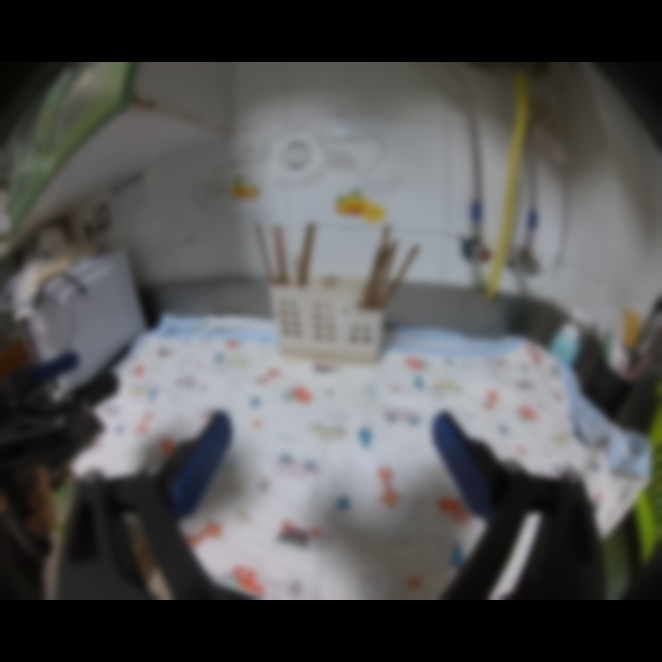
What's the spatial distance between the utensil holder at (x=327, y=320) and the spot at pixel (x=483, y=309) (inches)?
about 14.3 inches
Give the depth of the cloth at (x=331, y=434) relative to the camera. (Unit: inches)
about 12.8 inches
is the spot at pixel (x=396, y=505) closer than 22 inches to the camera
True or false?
true
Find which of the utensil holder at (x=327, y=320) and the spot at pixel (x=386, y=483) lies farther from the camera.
the utensil holder at (x=327, y=320)
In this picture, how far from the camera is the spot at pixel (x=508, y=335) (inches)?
about 20.4 inches
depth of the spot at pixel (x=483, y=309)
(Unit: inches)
about 19.7 inches
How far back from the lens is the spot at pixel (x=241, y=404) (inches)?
about 14.6 inches
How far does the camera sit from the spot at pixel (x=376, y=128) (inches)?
about 14.2 inches
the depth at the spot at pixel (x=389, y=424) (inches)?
about 13.2 inches
